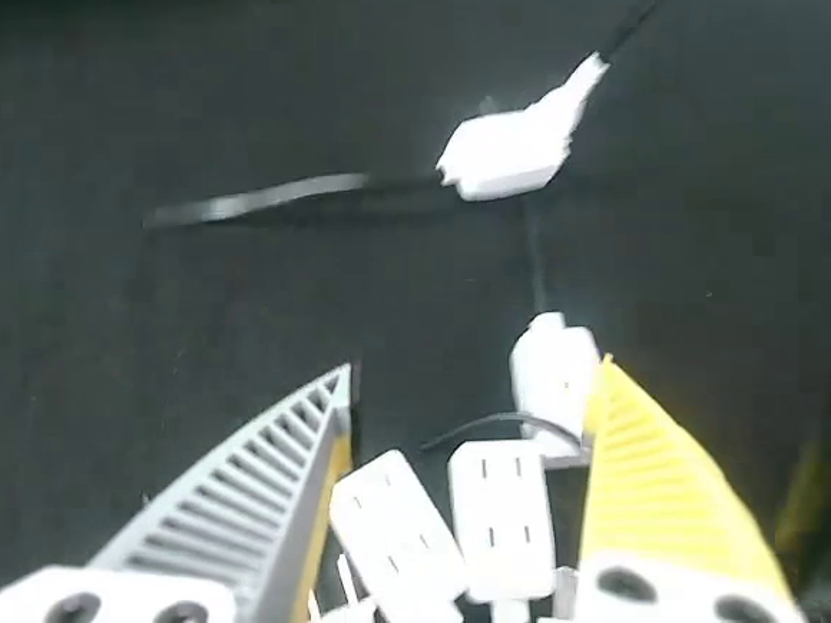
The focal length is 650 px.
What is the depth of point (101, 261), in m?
0.27
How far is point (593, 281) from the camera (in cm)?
28.9
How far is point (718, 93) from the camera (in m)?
0.36
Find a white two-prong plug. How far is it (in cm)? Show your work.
Pixel: (502, 519)
Edge pixels: (455, 538), (550, 525)
Size in the image = √((550 - 455)² + (538 - 525)²) = 96 px
True size ≈ 3.2 cm
Depth = focal length · true size / size in the image = 650 · 3.2 / 96 = 21.7 cm
